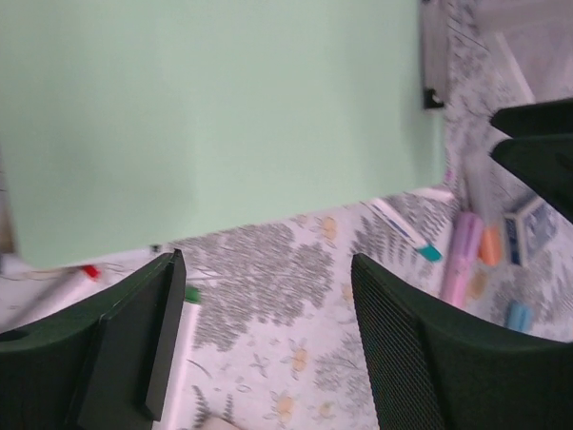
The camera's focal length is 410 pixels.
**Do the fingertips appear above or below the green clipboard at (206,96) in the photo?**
Below

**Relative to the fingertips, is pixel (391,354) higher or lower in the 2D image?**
Lower

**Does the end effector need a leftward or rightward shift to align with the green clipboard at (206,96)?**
Left

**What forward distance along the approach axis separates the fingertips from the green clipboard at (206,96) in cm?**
~11.3 cm

